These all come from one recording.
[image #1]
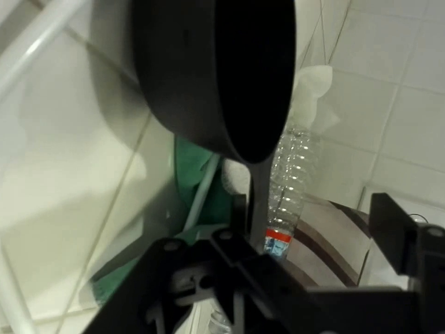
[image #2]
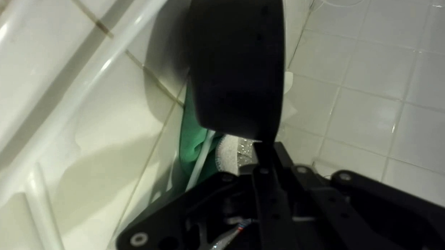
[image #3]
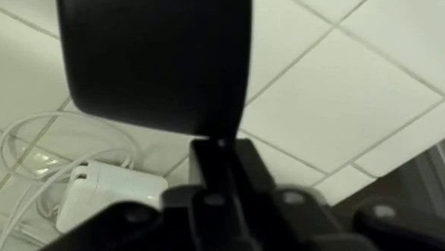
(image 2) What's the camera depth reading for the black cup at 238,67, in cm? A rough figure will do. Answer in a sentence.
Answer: The black cup at 238,67 is at a depth of 12 centimetres.
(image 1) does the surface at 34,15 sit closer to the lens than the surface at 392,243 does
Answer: Yes.
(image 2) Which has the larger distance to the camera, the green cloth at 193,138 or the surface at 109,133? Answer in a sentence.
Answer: Of the green cloth at 193,138 and the surface at 109,133, the one with the larger depth is the green cloth at 193,138.
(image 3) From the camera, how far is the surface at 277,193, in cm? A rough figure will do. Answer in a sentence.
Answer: Along the camera's viewing axis, the surface at 277,193 is 14 centimetres out.
